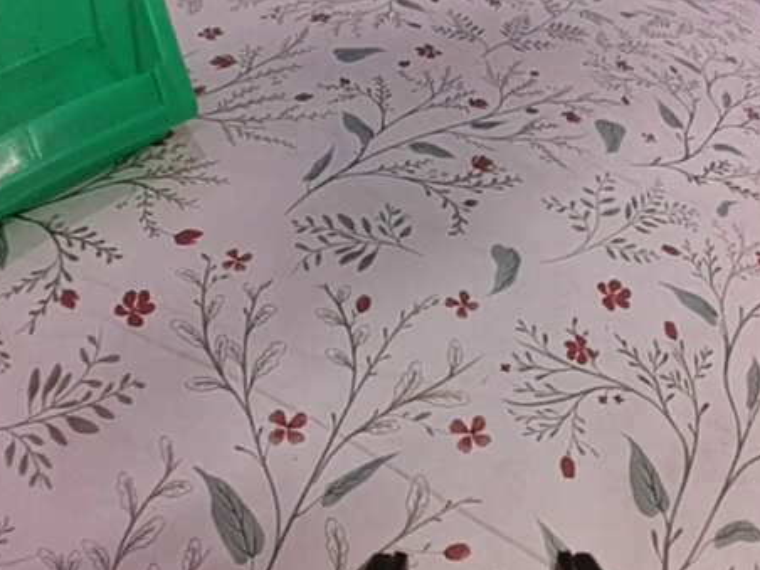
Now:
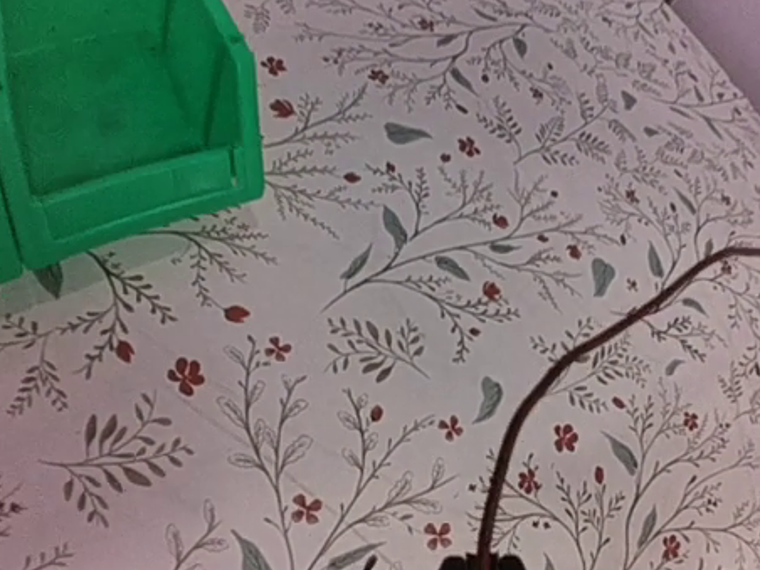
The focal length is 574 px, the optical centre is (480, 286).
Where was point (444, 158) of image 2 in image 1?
[403, 64]
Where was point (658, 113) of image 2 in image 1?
[632, 0]
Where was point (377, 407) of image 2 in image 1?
[363, 297]
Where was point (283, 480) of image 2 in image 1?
[254, 397]
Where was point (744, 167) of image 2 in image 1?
[741, 33]
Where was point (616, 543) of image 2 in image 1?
[718, 408]
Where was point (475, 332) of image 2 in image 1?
[471, 203]
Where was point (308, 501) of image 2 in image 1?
[289, 417]
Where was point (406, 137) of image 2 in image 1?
[357, 55]
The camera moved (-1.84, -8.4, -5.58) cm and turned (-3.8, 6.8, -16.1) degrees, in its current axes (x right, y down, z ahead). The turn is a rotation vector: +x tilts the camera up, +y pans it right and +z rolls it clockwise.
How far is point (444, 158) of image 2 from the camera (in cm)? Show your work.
Same point in image 1: (403, 64)
Lens distortion: too large to triangulate
Depth by eye ≈ 36.7 cm
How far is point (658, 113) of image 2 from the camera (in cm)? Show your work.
Same point in image 1: (632, 0)
Lens distortion: too large to triangulate
Depth by eye ≈ 53.2 cm
